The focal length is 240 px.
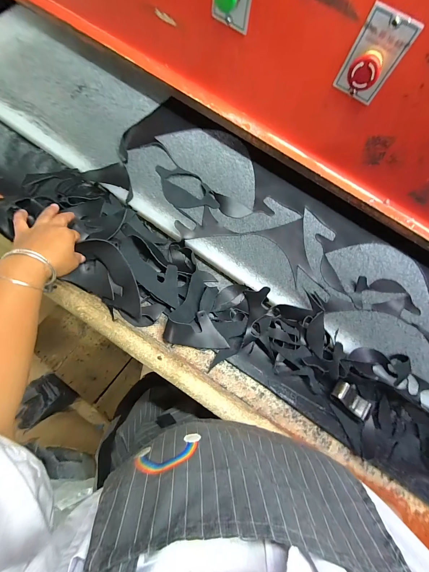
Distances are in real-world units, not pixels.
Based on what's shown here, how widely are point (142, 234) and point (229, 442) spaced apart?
0.420 m

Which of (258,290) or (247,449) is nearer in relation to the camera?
(247,449)

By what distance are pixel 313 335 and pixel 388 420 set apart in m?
0.221

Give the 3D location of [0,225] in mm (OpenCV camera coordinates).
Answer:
(-405, -114, 454)

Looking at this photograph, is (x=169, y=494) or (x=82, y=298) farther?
(x=82, y=298)

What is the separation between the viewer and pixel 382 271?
1.667 feet

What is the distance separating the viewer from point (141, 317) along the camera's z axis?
0.450 meters

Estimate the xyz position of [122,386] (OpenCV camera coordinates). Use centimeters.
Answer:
(-47.4, 51.6, 123.3)

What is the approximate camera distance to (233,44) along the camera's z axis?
1.277 ft

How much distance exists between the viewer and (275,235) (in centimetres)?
50.8

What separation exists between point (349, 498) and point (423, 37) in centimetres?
48.2

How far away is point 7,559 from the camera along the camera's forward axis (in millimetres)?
160

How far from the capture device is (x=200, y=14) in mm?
377

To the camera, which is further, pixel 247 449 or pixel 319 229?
pixel 319 229

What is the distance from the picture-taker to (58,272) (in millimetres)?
357

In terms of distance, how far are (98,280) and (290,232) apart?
40.4 cm

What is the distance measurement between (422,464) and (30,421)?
144.8 centimetres

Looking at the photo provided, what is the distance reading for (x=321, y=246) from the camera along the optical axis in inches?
20.00

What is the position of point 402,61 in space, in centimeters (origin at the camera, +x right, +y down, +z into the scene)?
(23.0, -27.4, 29.4)

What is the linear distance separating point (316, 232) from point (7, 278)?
21.08 inches

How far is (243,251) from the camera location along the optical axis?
1.624 feet

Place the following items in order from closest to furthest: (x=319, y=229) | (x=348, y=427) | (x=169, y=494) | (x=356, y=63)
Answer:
(x=169, y=494)
(x=356, y=63)
(x=348, y=427)
(x=319, y=229)

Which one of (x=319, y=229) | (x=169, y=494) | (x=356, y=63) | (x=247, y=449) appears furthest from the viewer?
(x=319, y=229)
